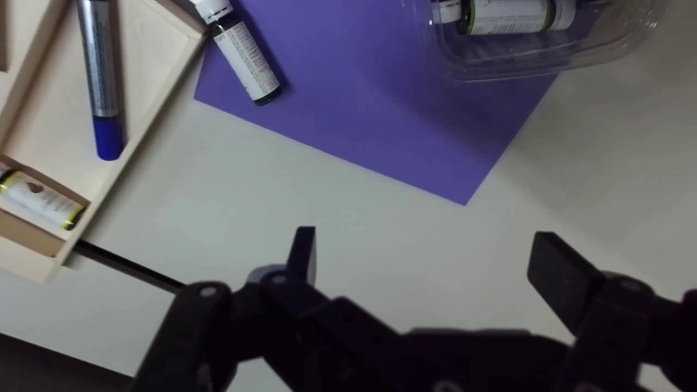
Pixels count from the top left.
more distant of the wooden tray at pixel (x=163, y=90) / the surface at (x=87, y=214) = surface at (x=87, y=214)
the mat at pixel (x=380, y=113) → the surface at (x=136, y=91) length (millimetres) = 196
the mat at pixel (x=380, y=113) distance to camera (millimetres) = 332
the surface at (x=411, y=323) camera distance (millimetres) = 467
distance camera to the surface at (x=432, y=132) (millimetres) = 343
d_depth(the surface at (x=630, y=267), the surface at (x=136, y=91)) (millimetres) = 119
